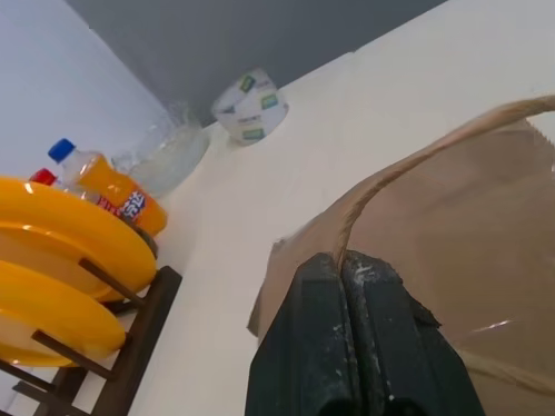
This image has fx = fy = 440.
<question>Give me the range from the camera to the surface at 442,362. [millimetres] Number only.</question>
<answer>63</answer>
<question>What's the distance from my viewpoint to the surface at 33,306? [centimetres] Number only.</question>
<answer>31.6</answer>
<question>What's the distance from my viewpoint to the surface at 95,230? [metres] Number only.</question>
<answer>0.371</answer>
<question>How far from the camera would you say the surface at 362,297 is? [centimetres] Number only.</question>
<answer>7.3</answer>
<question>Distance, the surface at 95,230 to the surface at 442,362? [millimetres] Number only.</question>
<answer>355</answer>
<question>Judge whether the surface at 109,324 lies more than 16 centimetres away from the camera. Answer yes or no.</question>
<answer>Yes</answer>
